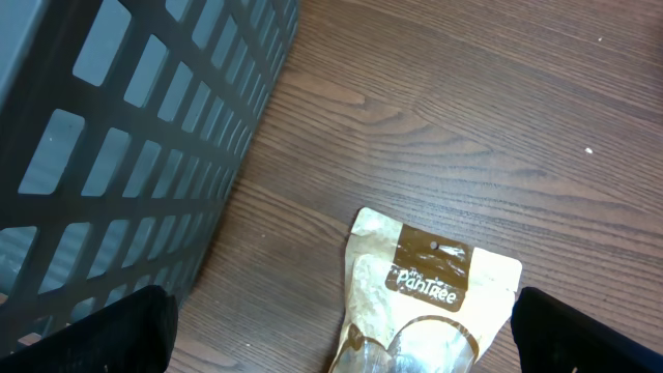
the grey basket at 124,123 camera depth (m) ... 0.125
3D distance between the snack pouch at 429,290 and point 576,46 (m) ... 0.283
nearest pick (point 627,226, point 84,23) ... point 84,23
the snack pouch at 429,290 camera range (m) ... 0.300
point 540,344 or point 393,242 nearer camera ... point 540,344
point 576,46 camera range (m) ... 0.333
